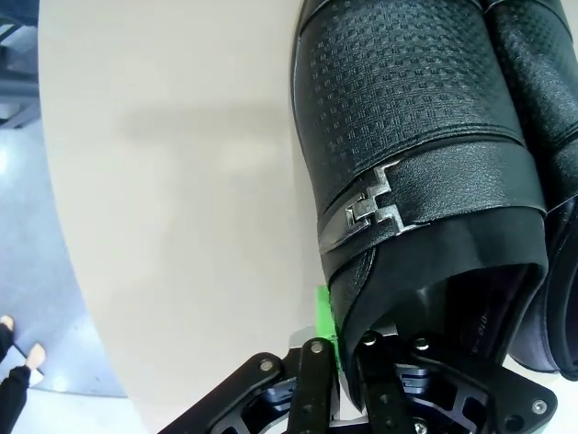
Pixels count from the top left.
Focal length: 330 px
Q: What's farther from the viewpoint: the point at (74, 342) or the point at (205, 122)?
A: The point at (74, 342), by depth.
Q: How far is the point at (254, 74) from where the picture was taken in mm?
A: Close to 152 mm.
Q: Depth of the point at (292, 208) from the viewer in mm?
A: Its depth is about 174 mm.
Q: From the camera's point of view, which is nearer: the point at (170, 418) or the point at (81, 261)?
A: Closer: the point at (81, 261)
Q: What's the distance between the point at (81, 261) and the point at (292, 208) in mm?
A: My estimate is 128 mm.
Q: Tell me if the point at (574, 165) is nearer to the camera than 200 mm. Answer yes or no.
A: yes
